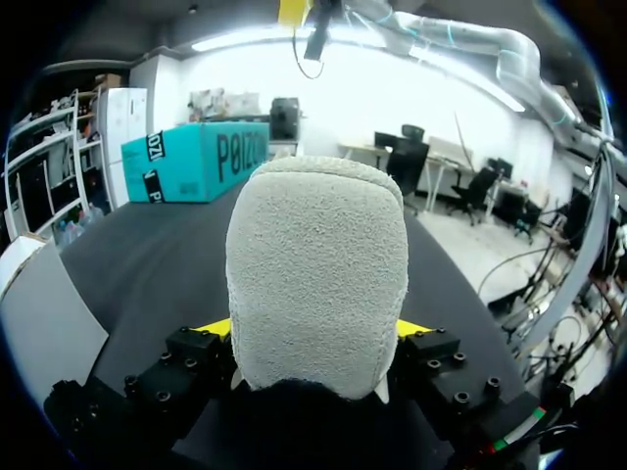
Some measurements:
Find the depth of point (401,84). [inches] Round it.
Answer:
92 in.
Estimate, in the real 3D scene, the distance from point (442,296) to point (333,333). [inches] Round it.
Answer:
7 in or so.
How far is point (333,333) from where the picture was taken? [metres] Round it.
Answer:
It's roughly 0.06 m from the lens.
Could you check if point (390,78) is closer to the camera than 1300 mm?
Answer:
No
